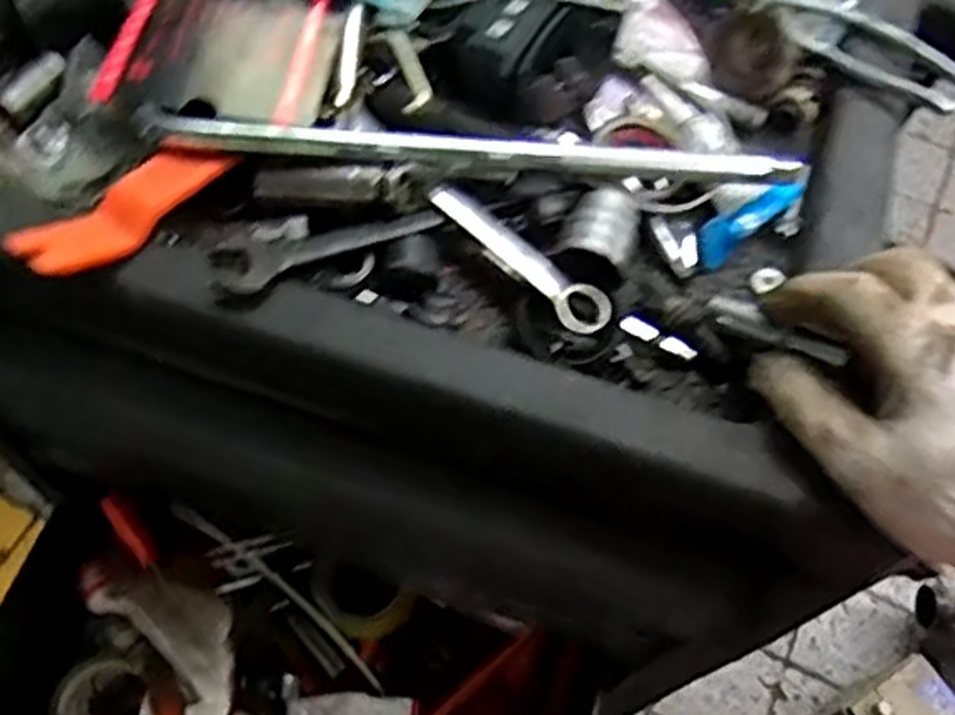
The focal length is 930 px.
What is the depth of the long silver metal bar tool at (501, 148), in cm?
49.7
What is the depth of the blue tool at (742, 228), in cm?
51.0
